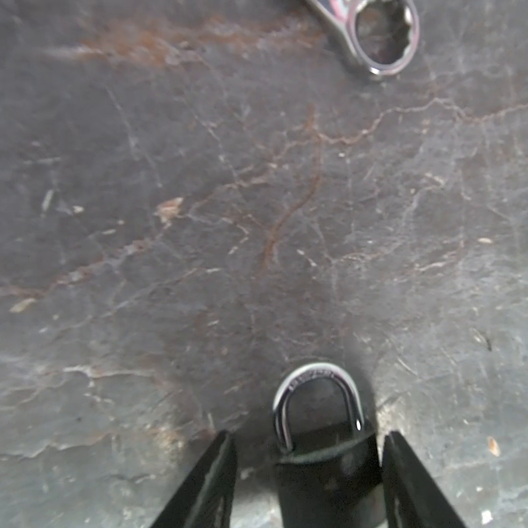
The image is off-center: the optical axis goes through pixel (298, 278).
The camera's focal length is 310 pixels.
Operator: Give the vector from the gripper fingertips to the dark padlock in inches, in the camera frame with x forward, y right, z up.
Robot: (-0.3, 0.3, 0.0)
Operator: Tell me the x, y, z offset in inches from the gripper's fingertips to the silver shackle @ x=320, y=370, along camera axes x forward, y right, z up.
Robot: (0.2, 0.2, 0.9)
